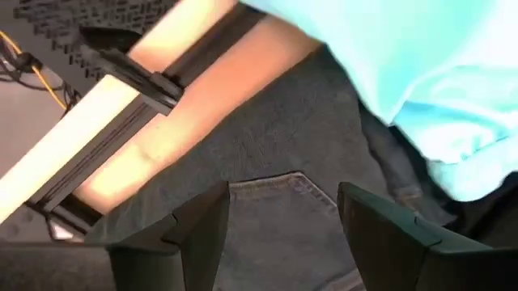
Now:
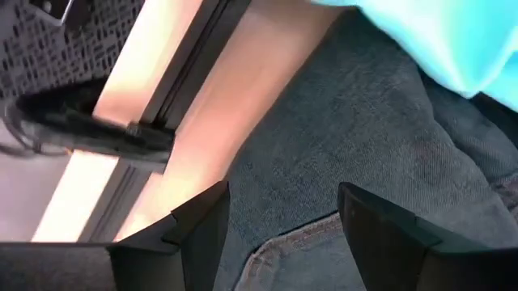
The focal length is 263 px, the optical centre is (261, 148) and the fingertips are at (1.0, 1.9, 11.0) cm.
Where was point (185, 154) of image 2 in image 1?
[187, 108]
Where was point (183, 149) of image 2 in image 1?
[187, 102]
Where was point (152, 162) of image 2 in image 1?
[162, 104]
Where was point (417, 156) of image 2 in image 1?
[343, 152]
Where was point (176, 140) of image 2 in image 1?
[184, 94]
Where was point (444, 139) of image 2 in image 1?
[364, 146]
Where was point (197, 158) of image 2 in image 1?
[195, 113]
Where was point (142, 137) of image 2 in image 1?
[160, 85]
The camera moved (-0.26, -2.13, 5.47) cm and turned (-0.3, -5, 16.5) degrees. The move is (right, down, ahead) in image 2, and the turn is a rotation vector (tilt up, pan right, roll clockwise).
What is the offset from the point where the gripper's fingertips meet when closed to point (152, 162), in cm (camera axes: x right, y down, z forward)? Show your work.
In image 1: (162, 104)
Lens distortion: small
Without the rotation = (162, 104) rotated by (0.3, 5, -16.5) degrees = (179, 130)
Disparity in y = 130 - 162 = -32 px
Pixels from centre = 130 - 148 = -18 px
Depth = (focal length * move down - pixels from centre * move ahead) / disparity = (263 * (-2.13) - (-18) * 5.47) / (-32) = (-560.19 - (-98.46)) / (-32) = -461.73 / (-32) = 14.4 cm
Right of the camera = (x - centre x) * depth / focal length = (152 - 261) * 14.4 / 263 = -6.0 cm
Down from the camera = (y - centre y) * depth / focal length = (162 - 148) * 14.4 / 263 = 0.8 cm
From the fingertips = (right, down, depth) - fingertips = (-6.0, 0.8, 14.4) - (1.0, 1.9, 11.0) = (-7.0, -1.1, 3.4) cm
Between the fingers? no
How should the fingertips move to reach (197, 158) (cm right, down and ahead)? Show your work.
In image 1: (195, 113)
Lens distortion: small, but there's too little parallax to triangulate reliably
Depth: about 16.8 cm
Right of the camera = (x - centre x) * depth / focal length = (197 - 261) * 16.8 / 263 = -4.1 cm
Down from the camera = (y - centre y) * depth / focal length = (158 - 148) * 16.8 / 263 = 0.6 cm
From the fingertips = (right, down, depth) - fingertips = (-4.1, 0.6, 16.8) - (1.0, 1.9, 11.0) = (-5.1, -1.3, 5.8) cm
Between the fingers? no
